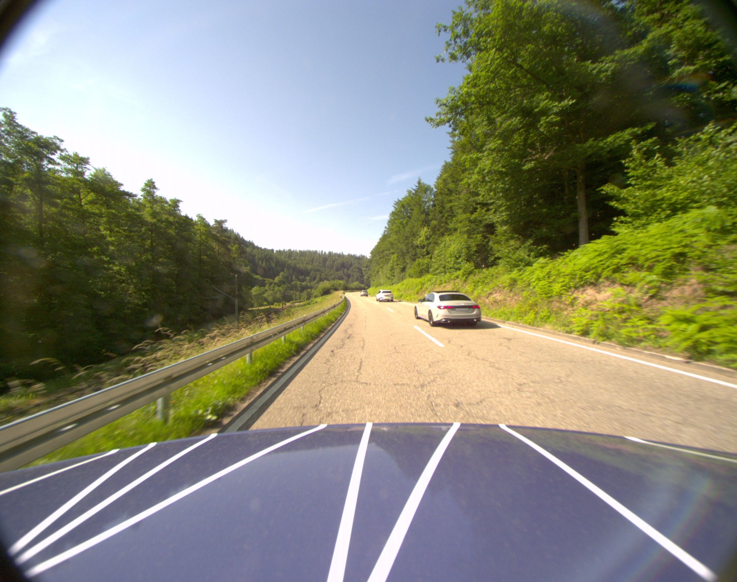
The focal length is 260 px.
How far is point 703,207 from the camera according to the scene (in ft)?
22.9

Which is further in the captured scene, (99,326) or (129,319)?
(129,319)

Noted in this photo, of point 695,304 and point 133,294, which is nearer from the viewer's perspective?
point 695,304

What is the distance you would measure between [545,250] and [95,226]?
46717mm

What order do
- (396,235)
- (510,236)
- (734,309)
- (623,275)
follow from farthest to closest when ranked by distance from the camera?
1. (396,235)
2. (510,236)
3. (623,275)
4. (734,309)

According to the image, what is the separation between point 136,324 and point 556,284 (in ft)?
154

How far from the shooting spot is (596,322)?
7.70 meters

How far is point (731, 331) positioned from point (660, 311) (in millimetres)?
1908

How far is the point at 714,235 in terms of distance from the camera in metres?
6.57

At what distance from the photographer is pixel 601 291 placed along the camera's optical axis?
8.43m

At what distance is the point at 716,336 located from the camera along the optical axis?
483 centimetres

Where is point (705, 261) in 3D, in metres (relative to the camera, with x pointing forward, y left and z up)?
(5.83, -7.55, 0.72)

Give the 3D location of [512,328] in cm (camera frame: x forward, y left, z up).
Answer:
(1055, -582, -140)

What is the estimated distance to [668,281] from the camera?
6.51m

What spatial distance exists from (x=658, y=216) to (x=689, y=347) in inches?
359

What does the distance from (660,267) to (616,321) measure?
2.23 m

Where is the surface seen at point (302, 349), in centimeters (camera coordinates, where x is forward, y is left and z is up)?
(750, 196, -160)

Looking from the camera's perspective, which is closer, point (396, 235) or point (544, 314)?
point (544, 314)

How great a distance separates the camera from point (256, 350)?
17.0ft

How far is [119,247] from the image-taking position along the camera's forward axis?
35.0 metres

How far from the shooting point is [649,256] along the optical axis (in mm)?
7008

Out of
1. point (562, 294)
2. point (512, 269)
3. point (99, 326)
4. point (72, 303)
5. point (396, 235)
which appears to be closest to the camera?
point (562, 294)

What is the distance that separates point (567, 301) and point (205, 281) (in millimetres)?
59880
